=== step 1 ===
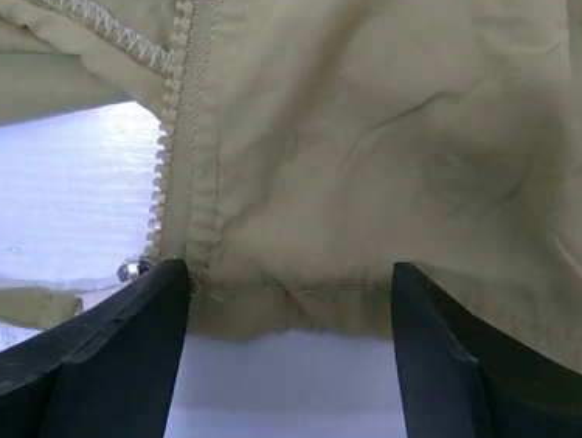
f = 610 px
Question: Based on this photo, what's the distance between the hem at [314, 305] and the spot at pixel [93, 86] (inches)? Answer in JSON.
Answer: {"result_in": 3}

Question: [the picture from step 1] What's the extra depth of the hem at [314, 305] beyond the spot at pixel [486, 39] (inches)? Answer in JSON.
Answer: {"result_in": 1}

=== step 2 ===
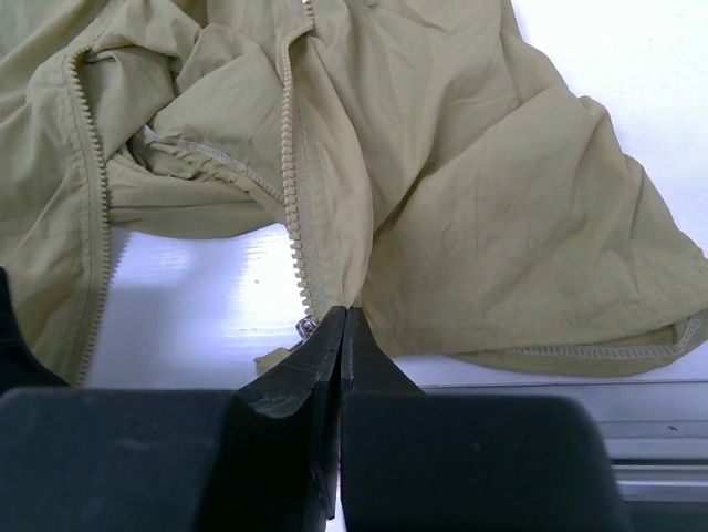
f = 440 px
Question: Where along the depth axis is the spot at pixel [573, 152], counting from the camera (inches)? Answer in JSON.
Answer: {"result_in": 8}

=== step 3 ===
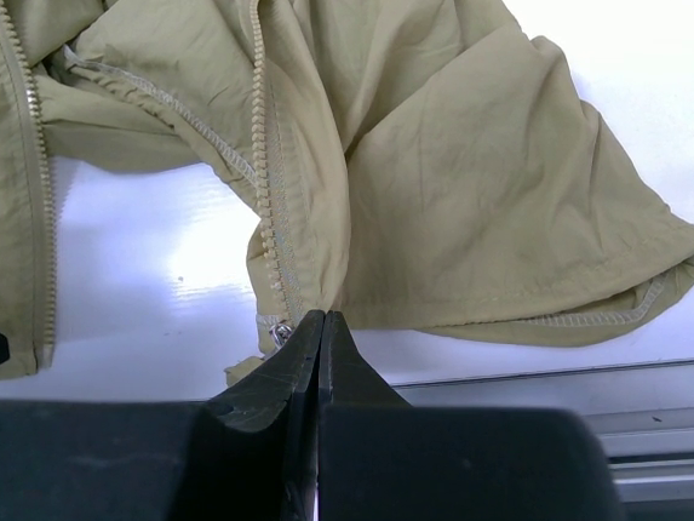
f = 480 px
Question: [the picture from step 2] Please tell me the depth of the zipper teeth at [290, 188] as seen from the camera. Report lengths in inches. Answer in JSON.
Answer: {"result_in": 8}

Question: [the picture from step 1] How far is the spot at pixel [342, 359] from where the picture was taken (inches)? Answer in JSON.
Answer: {"result_in": 6}

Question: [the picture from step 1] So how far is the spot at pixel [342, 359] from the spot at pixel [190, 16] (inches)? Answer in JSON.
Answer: {"result_in": 4}

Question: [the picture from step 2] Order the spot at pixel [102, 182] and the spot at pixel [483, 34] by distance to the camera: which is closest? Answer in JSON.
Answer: {"result": "spot at pixel [483, 34]"}

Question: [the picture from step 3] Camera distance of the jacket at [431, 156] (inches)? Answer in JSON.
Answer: {"result_in": 8}

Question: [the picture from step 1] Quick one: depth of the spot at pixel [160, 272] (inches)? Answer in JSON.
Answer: {"result_in": 5}

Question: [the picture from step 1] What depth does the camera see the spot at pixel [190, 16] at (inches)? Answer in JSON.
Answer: {"result_in": 5}

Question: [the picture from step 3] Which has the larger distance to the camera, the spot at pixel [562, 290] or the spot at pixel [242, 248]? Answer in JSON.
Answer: {"result": "spot at pixel [242, 248]"}

